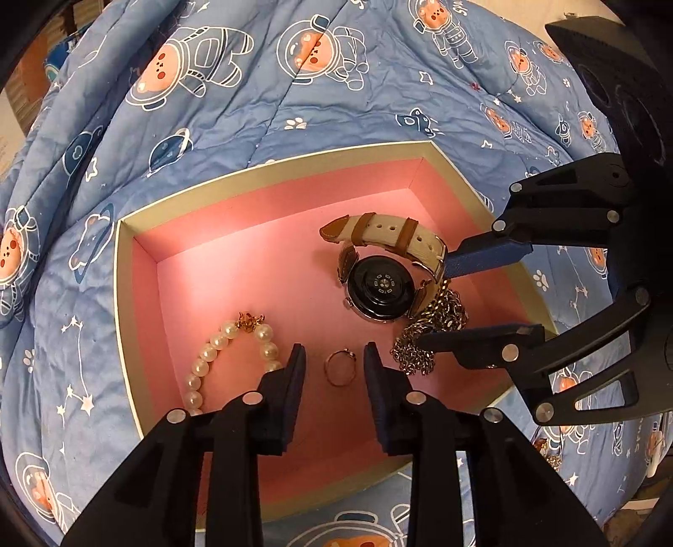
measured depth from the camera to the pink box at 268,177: 12.8 cm.
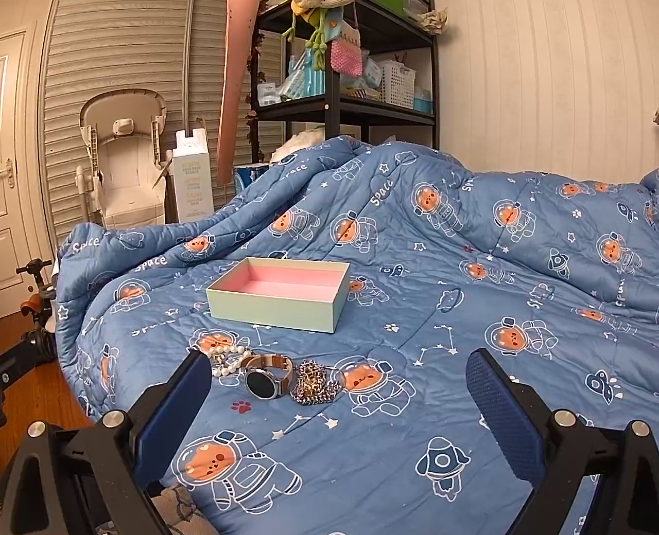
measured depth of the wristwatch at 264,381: 31.8 cm.
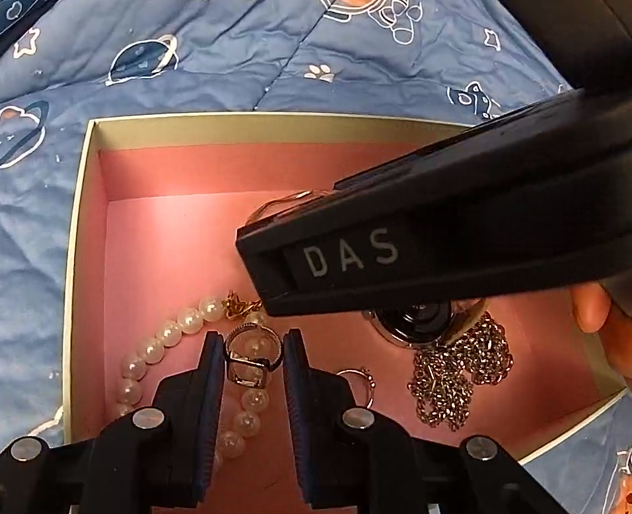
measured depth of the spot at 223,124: 15.3 cm.
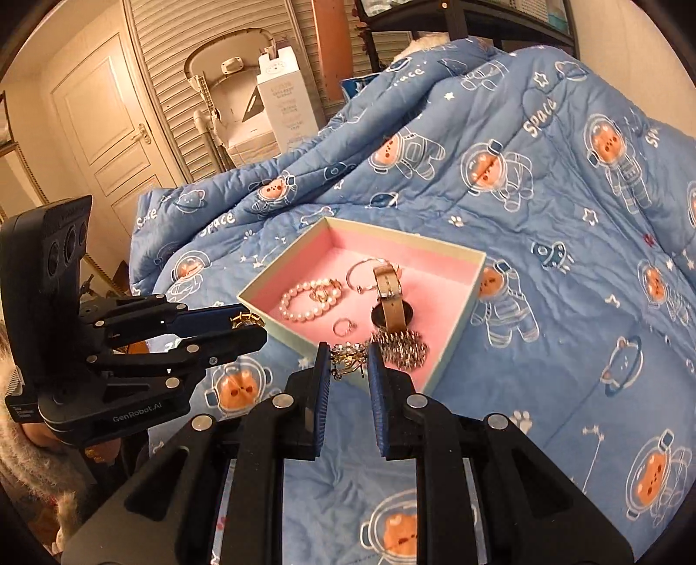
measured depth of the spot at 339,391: 21.2 cm.
